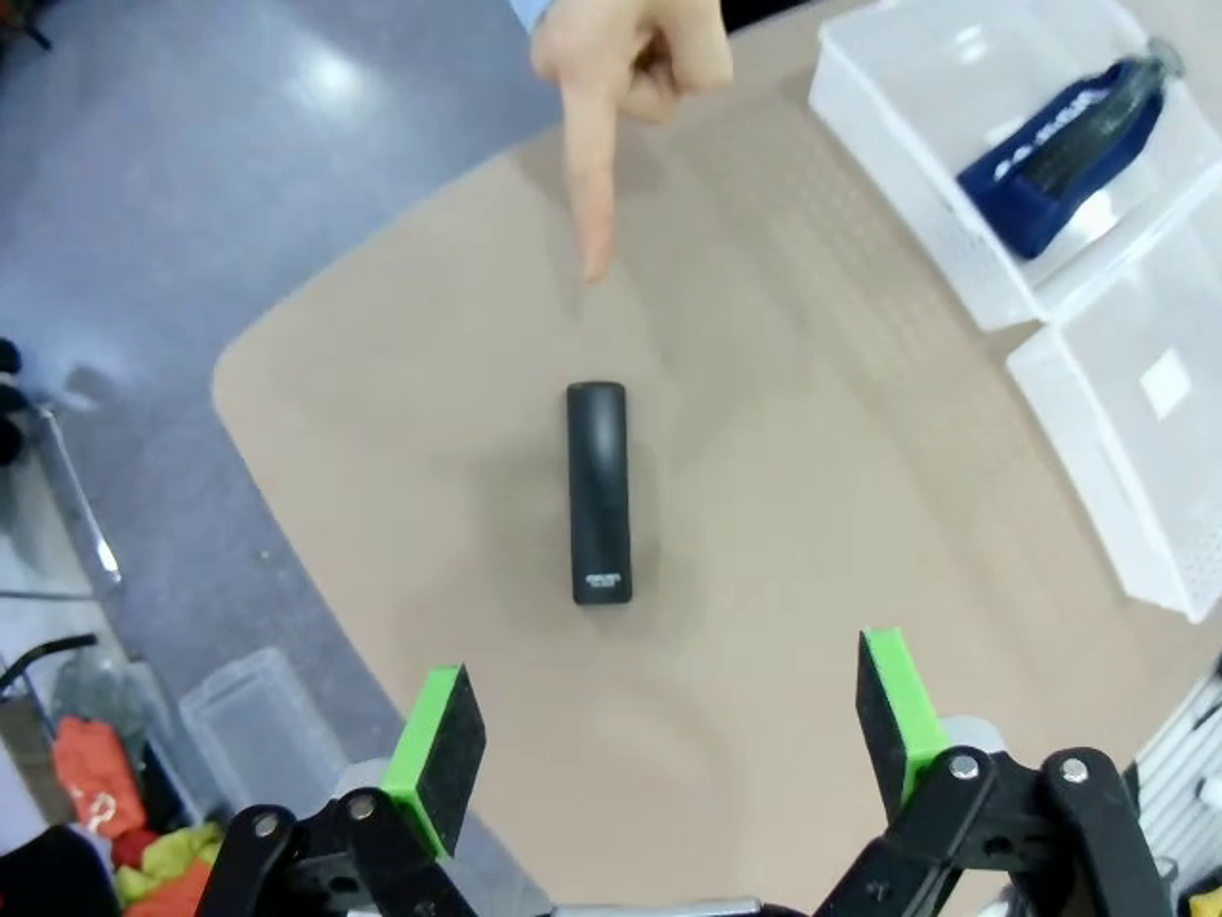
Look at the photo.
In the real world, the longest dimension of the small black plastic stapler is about four inches.
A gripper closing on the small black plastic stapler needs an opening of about one inch.
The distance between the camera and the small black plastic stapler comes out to thirteen inches.
